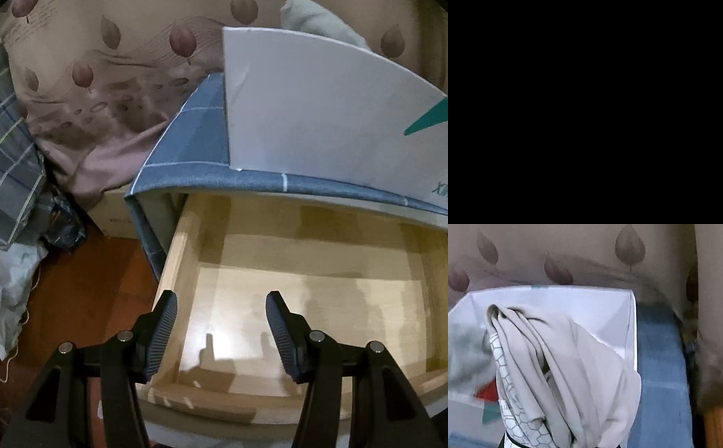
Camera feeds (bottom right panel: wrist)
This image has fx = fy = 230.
(1) The point at (x=706, y=312) is further than the grey garment located at (x=454, y=354) by how much? (in millimeters)
Solution: Around 103mm deeper.
(2) Depth estimate for the box located at (x=557, y=303), please. (in millimeters)
Solution: About 374mm from the camera.
(3) So how far away from us is the point at (x=645, y=424) in this picture? (in millimeters)
Solution: The point at (x=645, y=424) sits about 282mm away.
(4) Is the point at (x=536, y=361) less than 200mm from the camera? Yes or no?
Solution: Yes
(5) Length of the straight line joining the grey garment located at (x=454, y=354) and the box located at (x=557, y=303)? (in millimeters)
Solution: About 196mm.
(6) depth of the point at (x=475, y=263)
(in millimeters)
Solution: I'd estimate 480mm.
(7) How much distance lies between the point at (x=706, y=312) and the point at (x=536, y=361), point to point? (in millimeters)
Solution: It comes to 324mm.
(8) From this vantage point, how far off is the point at (x=681, y=284)? (in millimeters)
Solution: Around 409mm.
